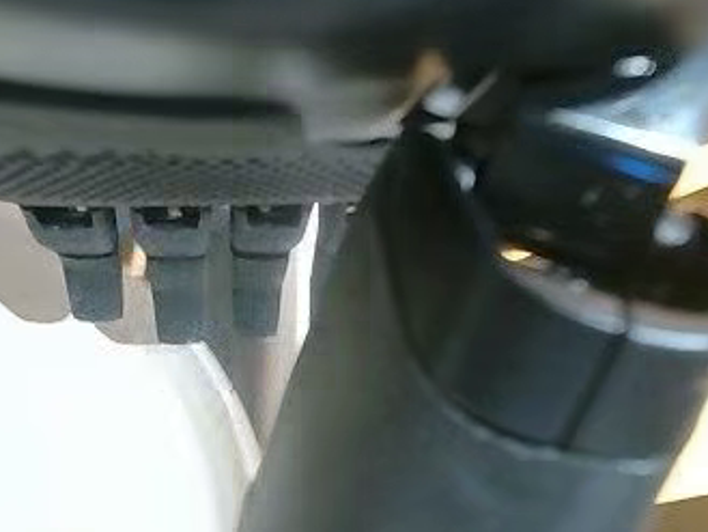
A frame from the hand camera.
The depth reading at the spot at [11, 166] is 7 cm.
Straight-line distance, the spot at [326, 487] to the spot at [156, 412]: 16 cm.
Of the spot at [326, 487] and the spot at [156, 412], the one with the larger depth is the spot at [156, 412].
